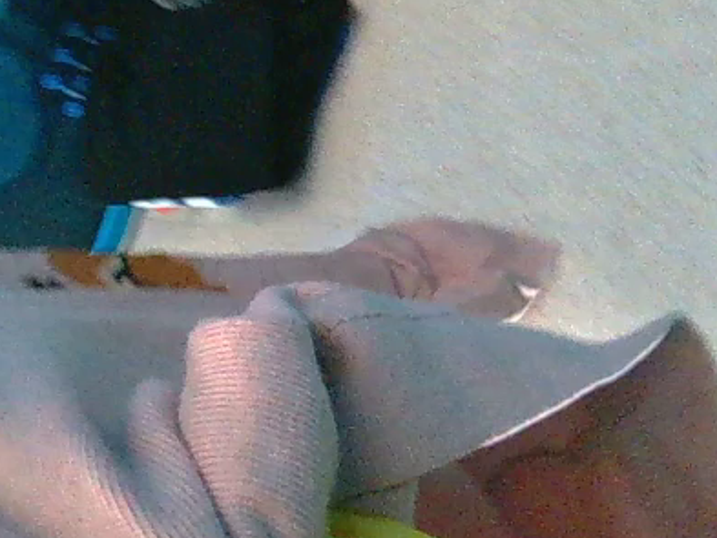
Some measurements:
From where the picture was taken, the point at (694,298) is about 0.426 meters away.
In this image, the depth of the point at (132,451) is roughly 0.070 meters.
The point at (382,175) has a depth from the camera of 0.615 meters.
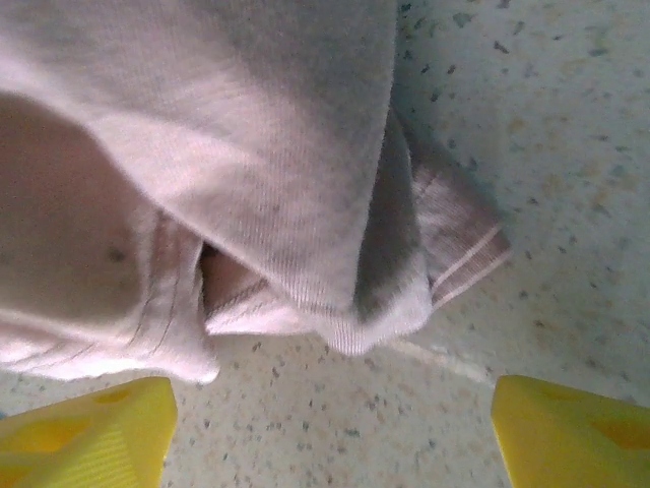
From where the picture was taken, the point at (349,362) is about 0.131 meters away.
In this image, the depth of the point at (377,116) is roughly 0.069 meters.
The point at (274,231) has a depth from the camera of 0.074 meters.
